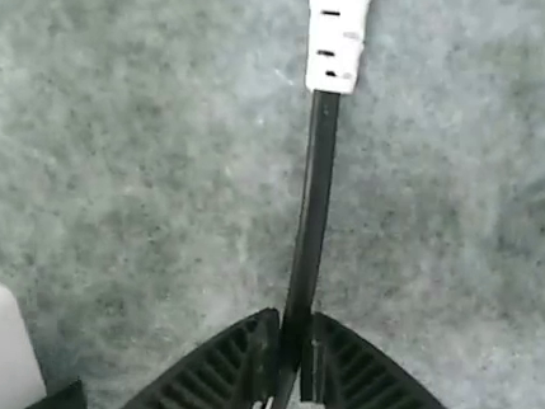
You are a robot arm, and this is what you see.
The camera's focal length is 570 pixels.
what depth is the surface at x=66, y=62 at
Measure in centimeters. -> 12.8 cm
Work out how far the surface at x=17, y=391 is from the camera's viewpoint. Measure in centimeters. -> 12.4 cm
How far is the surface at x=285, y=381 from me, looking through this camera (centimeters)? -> 12.8 cm
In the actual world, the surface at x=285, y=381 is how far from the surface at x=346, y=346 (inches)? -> 1.0 in
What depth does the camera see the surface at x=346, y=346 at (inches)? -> 4.3 in
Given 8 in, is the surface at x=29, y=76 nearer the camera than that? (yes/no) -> yes
